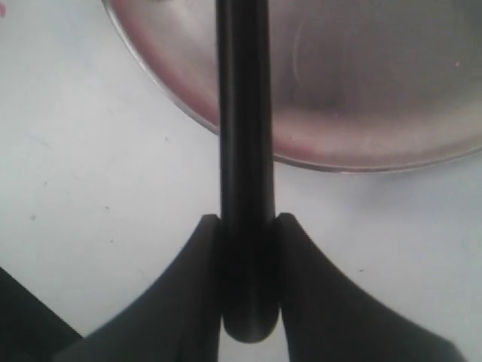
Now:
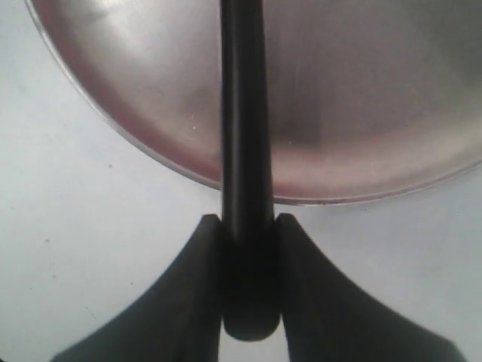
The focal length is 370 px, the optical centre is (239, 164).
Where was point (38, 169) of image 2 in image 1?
[98, 141]
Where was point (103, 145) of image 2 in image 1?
[158, 119]
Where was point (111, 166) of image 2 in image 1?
[165, 138]
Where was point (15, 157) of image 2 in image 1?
[78, 131]
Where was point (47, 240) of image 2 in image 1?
[106, 208]
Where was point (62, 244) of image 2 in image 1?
[119, 211]
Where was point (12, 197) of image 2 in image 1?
[75, 168]
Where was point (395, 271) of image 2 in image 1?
[437, 240]
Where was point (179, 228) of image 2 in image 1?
hidden
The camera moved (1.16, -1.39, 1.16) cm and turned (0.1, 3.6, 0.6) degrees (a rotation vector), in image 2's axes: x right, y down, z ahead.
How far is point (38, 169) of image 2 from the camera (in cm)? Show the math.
Same point in image 1: (98, 141)
Lens distortion: small
Without the rotation = (98, 141) rotated by (-0.1, -3.6, -0.6) degrees = (70, 143)
Disparity in x = 70 − 38 = 32 px
Pixels from centre = 70 − 239 = -169 px
Depth = (focal length × move right − pixels from centre × move ahead) / disparity = (370 × 1.16 − (-169) × 1.16) / 32 = (429.2 − (-196.04)) / 32 = 625.24 / 32 = 19.5 cm
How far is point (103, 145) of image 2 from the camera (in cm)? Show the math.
Same point in image 1: (158, 119)
Lens distortion: small
Without the rotation = (158, 119) rotated by (-0.1, -3.6, -0.6) degrees = (133, 120)
Disparity in x = 133 − 103 = 30 px
Pixels from centre = 133 − 239 = -106 px
Depth = (focal length × move right − pixels from centre × move ahead) / disparity = (370 × 1.16 − (-106) × 1.16) / 30 = (429.2 − (-122.96)) / 30 = 552.16 / 30 = 18.4 cm
